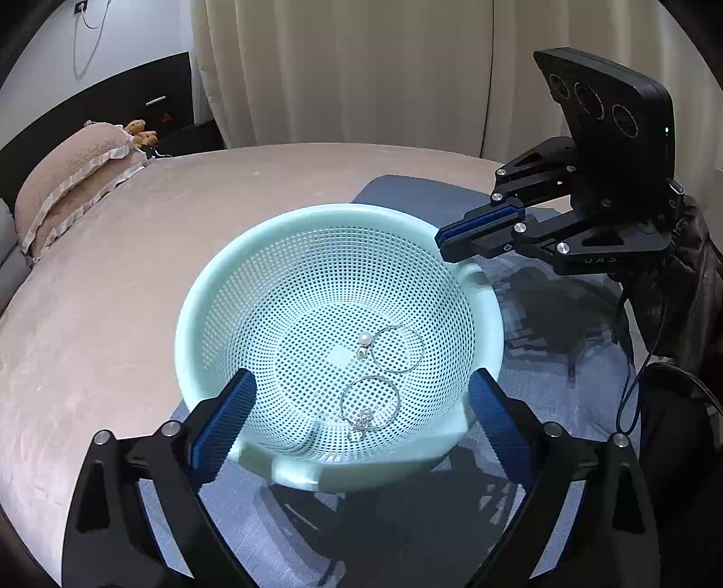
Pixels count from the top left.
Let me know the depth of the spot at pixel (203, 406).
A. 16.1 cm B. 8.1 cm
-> B. 8.1 cm
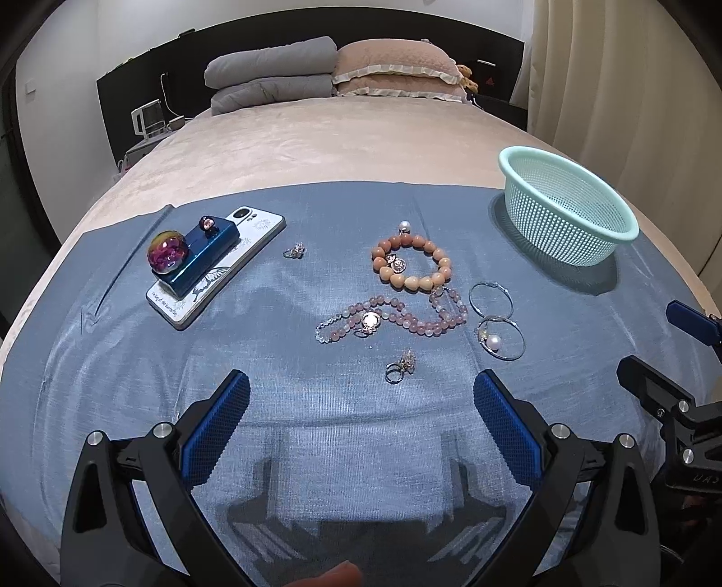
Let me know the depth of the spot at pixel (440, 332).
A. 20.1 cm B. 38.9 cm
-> A. 20.1 cm
